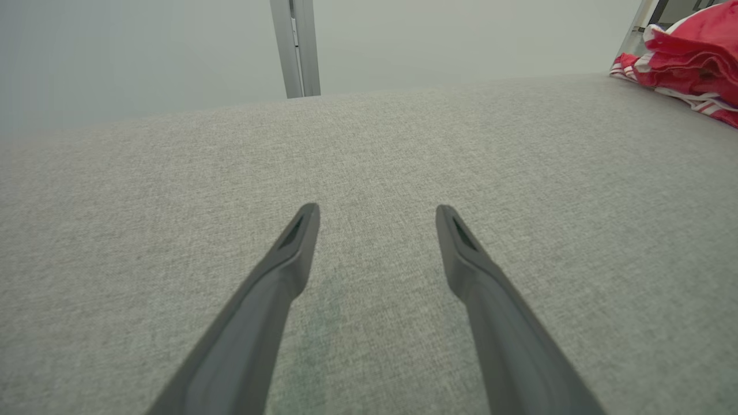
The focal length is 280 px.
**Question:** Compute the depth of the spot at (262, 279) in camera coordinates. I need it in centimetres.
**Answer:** That's 7.1 cm.

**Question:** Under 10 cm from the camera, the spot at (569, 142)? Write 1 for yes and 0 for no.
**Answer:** 0

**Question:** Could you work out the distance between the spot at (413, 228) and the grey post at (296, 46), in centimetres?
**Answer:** approx 54.5 cm

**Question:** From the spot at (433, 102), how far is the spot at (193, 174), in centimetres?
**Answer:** My estimate is 22.2 cm.

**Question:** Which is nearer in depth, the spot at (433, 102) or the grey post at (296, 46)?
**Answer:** The spot at (433, 102) is the nearer one.

